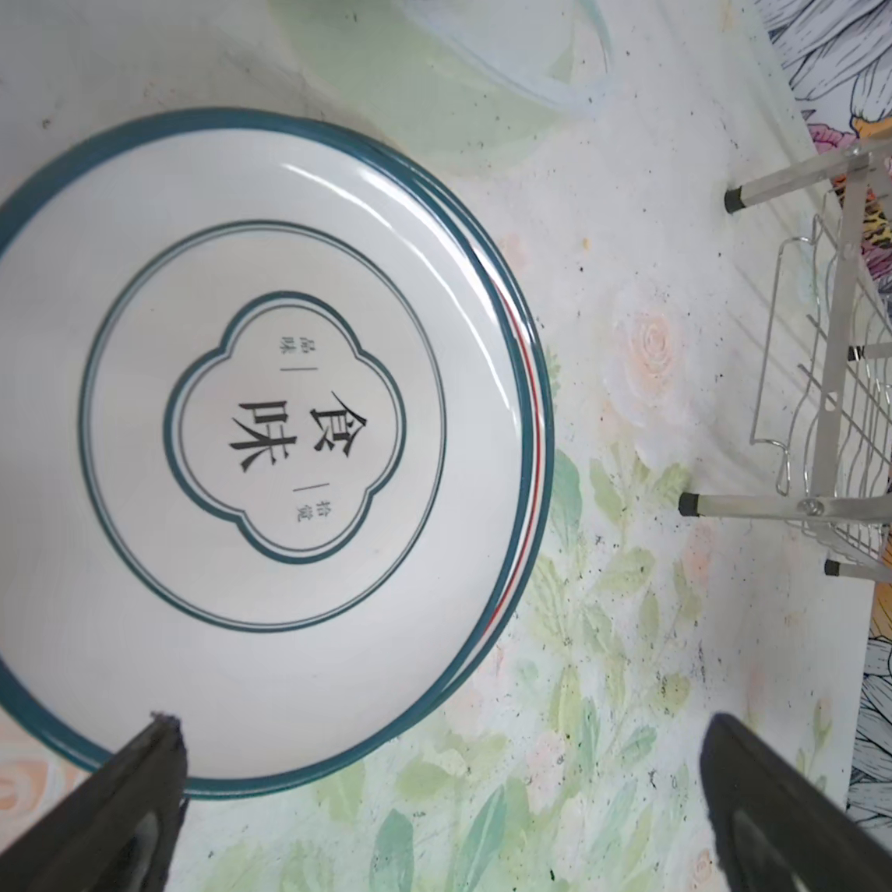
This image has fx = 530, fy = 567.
Prompt: my fingertips and the top plate at (229, 446): how far apart?
Options: 4.1 in | 2.4 in
Response: 4.1 in

